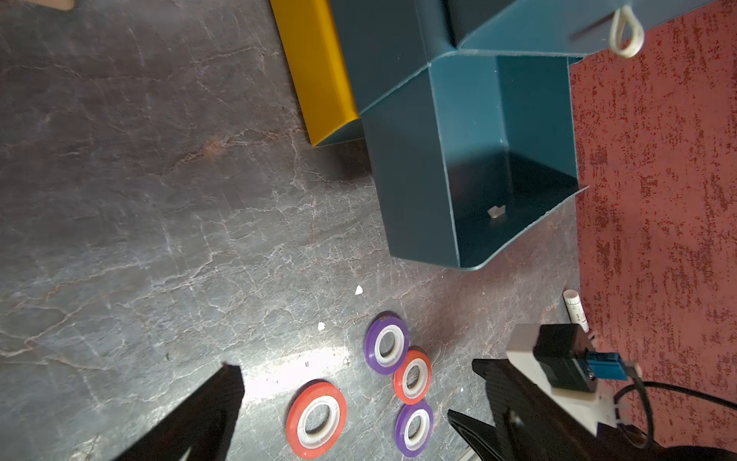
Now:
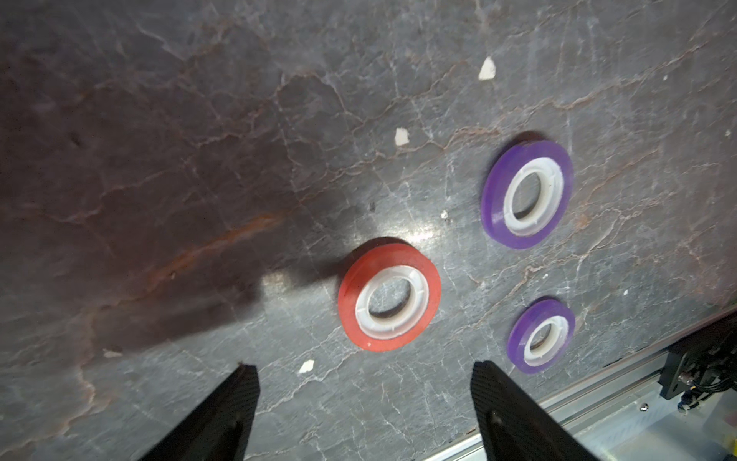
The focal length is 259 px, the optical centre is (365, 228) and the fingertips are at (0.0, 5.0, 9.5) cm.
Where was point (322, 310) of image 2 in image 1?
[276, 434]
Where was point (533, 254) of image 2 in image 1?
[398, 375]
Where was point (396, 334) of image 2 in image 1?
[321, 443]
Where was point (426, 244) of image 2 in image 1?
[337, 380]
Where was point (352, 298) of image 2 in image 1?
[295, 423]
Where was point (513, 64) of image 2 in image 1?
[370, 285]
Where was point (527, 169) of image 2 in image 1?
[385, 331]
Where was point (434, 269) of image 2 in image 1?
[341, 395]
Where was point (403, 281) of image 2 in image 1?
[325, 406]
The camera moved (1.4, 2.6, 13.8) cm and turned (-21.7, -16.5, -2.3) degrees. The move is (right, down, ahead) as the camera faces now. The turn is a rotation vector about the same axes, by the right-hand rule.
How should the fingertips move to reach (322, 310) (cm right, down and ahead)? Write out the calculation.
In image 1: (276, 434)
Lens distortion: small
Corrected for the turn = (276, 434) rotated by (21.7, 16.5, 2.3) degrees = (358, 299)
Shift in x = 358 - 322 = 36 px
Pixels from centre = 358 - 365 = -7 px
Depth = (focal length × move right - pixels from centre × move ahead) / shift = (259 × 1.4 - (-7) × 13.8) / 36 = (362.6 - (-96.6)) / 36 = 459.2 / 36 = 12.8 cm
Right of the camera ≈ -2.1 cm
Down from the camera ≈ 3.8 cm
Offset = (right, down, depth) - fingertips = (-2.1, 3.8, 12.8) - (0.0, 5.0, 9.5) = (-2.1, -1.2, 3.3) cm
If I closed now, would that point be between the fingertips? no
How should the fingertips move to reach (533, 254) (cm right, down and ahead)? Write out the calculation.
In image 1: (398, 375)
Lens distortion: small
Corrected for the turn = (398, 375) rotated by (21.7, 16.5, 2.3) degrees = (466, 272)
Shift in x = 466 - 533 = -67 px
Pixels from centre = 466 - 365 = 101 px
Depth = (focal length × move right - pixels from centre × move ahead) / shift = (259 × 1.4 - 101 × 13.8) / (-67) = (362.6 - 1393.8) / (-67) = -1031.2 / (-67) = 15.4 cm
Right of the camera = (x - centre x) × depth / focal length = (533 - 365) × 15.4 / 259 = 10.0 cm
Down from the camera = (y - centre y) × depth / focal length = (254 - 228) × 15.4 / 259 = 1.5 cm
Offset = (right, down, depth) - fingertips = (10.0, 1.5, 15.4) - (0.0, 5.0, 9.5) = (10.0, -3.5, 5.9) cm
If I closed now, would that point be between the fingertips? no
